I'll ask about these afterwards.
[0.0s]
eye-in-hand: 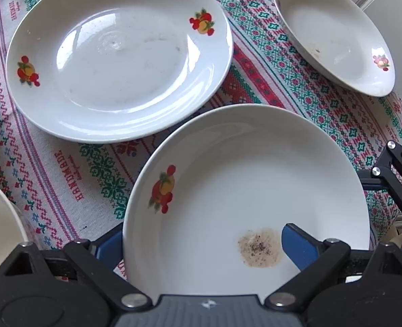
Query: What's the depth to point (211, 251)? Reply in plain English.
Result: Roughly 16.2cm from the viewpoint.
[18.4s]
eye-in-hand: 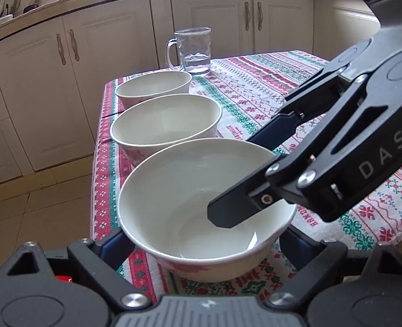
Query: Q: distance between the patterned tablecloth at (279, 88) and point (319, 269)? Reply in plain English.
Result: Best guess: 40.5cm.
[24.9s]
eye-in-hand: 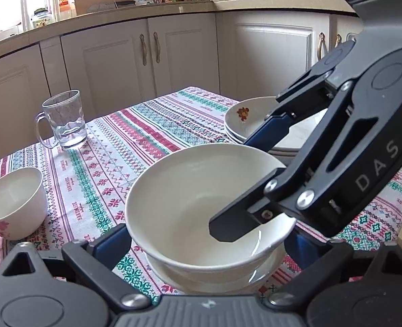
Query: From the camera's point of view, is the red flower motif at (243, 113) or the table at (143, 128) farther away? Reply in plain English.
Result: The farther one is the table.
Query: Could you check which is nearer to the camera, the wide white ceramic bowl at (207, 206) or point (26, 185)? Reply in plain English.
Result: It looks like the wide white ceramic bowl at (207, 206) is nearer.
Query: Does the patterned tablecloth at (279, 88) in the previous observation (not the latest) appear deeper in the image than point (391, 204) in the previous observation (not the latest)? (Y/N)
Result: Y
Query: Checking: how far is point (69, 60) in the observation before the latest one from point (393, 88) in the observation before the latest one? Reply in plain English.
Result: That's roughly 112.2cm.
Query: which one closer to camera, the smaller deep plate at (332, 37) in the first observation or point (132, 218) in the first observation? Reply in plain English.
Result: Point (132, 218) in the first observation is closer to the camera.
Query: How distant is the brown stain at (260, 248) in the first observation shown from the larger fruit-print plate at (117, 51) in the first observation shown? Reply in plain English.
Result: About 19.5cm, straight-line.
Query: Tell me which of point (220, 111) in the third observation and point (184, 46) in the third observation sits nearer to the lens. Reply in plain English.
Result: Point (220, 111) in the third observation is closer.
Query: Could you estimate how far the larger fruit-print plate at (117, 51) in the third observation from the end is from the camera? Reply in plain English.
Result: It's 19.3cm away.
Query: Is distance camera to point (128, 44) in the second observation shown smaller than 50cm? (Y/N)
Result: N
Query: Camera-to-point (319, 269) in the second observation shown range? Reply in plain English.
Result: Depth: 7.1cm.
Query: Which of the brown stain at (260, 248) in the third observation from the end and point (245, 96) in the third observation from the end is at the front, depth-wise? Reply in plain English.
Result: That's the brown stain at (260, 248) in the third observation from the end.
